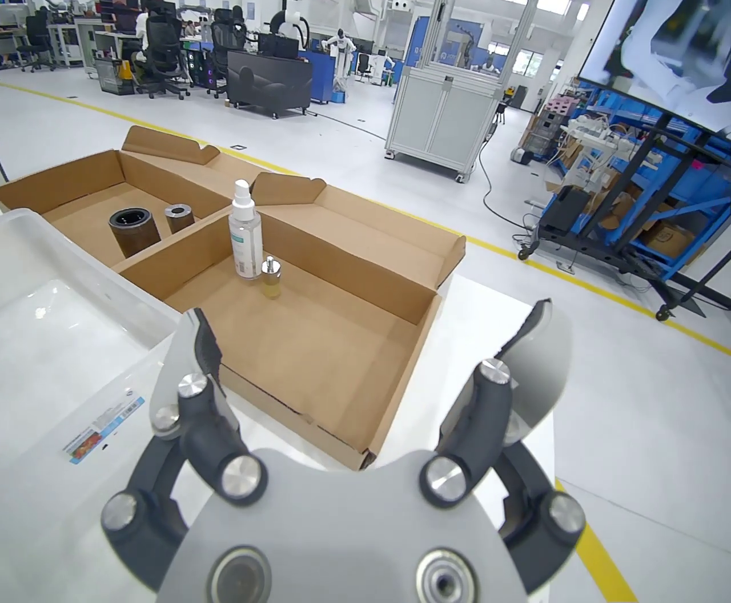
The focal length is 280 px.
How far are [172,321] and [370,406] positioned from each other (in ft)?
0.713

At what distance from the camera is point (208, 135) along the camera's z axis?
2.688 metres

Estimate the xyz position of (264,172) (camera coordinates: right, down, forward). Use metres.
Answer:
(-0.149, -0.191, 0.441)

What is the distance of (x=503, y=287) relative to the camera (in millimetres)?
1575

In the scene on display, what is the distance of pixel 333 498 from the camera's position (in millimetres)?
54

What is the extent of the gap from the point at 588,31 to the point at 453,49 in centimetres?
372.1

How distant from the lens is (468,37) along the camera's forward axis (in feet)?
7.841

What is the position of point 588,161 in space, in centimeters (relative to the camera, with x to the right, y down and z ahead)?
(217.5, -120.0, 238.0)

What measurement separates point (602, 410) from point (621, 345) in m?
0.550

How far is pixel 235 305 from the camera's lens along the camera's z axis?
373 millimetres

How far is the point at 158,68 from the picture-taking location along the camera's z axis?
137.63 inches

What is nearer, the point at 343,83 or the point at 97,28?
the point at 97,28

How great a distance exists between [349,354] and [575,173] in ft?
9.239

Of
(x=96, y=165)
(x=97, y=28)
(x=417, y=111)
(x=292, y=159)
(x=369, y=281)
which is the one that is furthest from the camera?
(x=97, y=28)

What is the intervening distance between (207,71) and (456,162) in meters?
4.198

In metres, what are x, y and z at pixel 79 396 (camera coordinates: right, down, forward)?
(-0.285, 0.110, 0.265)

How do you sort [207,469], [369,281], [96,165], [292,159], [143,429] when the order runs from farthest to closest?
[292,159], [96,165], [369,281], [143,429], [207,469]

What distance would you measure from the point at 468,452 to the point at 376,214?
0.557 metres

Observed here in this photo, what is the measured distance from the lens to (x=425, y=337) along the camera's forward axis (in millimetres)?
311

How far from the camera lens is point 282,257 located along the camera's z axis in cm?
45.3

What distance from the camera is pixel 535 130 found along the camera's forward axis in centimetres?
386.1

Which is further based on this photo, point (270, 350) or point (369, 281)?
point (369, 281)

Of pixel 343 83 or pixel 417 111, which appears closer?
pixel 417 111
